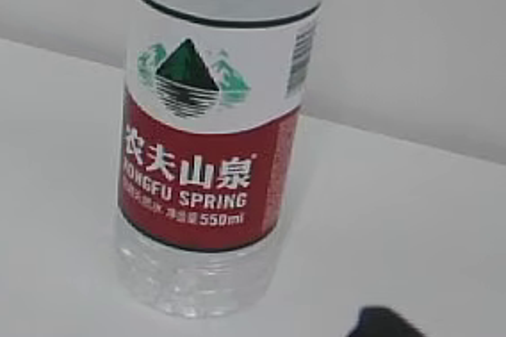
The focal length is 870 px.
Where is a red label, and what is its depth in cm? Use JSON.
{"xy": [200, 191], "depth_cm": 30.0}
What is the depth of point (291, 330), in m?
0.335
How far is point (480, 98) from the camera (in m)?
0.447
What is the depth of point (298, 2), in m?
0.270
